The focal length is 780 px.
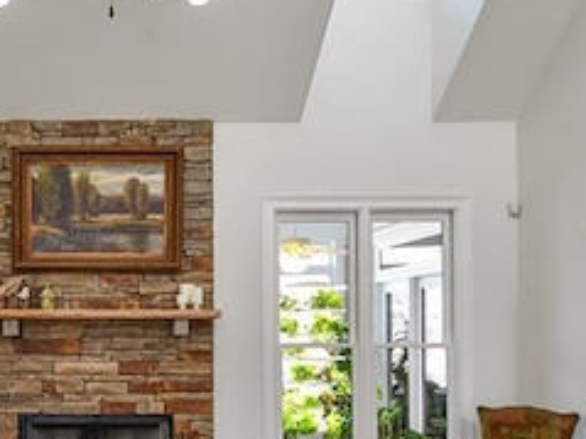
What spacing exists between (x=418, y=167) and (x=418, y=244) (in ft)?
1.64

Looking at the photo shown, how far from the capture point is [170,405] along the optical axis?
191 inches

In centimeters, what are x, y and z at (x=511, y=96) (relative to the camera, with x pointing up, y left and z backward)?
(74, -128, -542)

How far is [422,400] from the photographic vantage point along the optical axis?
5408 millimetres

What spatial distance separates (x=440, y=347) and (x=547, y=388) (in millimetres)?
655

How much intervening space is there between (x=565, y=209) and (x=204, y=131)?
7.08 ft

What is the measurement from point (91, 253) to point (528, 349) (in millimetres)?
2828

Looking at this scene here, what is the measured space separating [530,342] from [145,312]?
2436 millimetres

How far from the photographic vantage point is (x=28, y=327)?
15.3 feet

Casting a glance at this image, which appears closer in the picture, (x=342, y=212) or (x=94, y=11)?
(x=94, y=11)

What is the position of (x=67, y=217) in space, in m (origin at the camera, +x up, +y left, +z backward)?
(0.02, 1.43, -4.80)

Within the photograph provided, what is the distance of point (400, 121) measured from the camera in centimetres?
540

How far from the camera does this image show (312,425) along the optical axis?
522 cm

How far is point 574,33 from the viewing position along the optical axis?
16.5ft

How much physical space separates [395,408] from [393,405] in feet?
0.07

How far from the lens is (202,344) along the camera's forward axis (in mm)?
4932

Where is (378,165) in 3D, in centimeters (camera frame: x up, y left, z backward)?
(33, -50, -535)

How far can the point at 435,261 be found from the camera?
5.51m

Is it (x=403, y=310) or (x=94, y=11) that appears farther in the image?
(x=403, y=310)

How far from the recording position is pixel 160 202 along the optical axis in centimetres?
496
